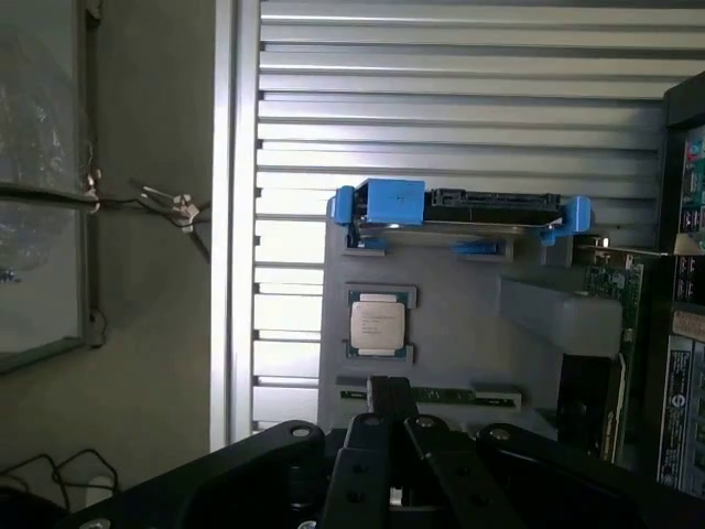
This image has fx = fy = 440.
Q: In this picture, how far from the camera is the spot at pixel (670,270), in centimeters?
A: Roughly 33.6 cm from the viewpoint.
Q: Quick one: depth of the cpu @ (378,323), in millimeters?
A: I'd say 342 mm.
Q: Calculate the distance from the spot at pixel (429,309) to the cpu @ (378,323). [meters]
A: Around 0.045 m, point to point.
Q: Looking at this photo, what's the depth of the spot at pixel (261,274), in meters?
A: Roughly 0.366 m.
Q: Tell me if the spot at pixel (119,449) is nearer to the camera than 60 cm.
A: no
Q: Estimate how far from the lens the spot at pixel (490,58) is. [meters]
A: The camera is 0.350 m from the spot at pixel (490,58).
